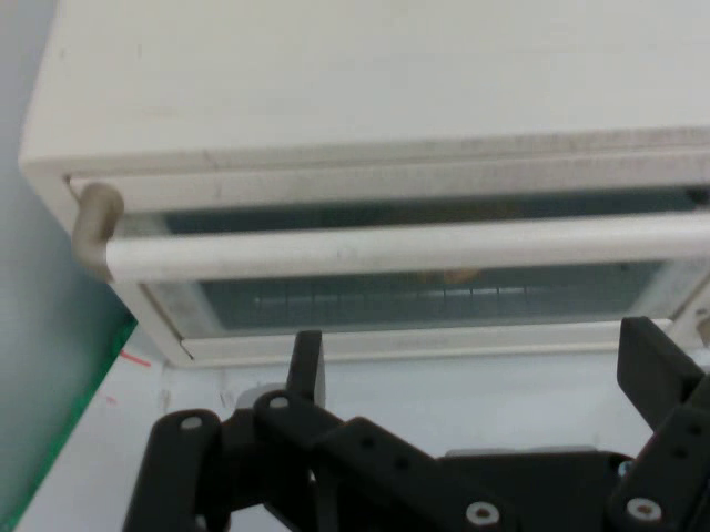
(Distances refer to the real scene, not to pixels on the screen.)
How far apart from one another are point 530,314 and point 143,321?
343 mm

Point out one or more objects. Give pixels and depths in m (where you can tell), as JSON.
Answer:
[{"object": "shut glass door", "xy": [444, 294]}, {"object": "handle bar", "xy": [398, 248], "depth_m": 0.364}]

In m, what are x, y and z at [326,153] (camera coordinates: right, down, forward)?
(-0.015, -0.058, 0.345)

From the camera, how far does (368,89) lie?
0.35 metres

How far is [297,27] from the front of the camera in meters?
0.38

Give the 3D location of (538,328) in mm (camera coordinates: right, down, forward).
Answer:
(161, 56, 593)

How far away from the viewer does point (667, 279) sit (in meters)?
0.52

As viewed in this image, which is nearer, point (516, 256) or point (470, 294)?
point (516, 256)

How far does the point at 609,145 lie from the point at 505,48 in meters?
0.08

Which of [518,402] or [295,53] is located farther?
[518,402]

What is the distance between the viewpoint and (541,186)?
0.37 meters

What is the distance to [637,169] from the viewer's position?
1.178 ft

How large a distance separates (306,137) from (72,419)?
17.63 inches

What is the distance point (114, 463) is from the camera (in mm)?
595

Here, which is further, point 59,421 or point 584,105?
point 59,421

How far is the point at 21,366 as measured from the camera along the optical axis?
585 millimetres

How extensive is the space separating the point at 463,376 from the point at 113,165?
381mm

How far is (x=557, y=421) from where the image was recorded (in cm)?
59.2
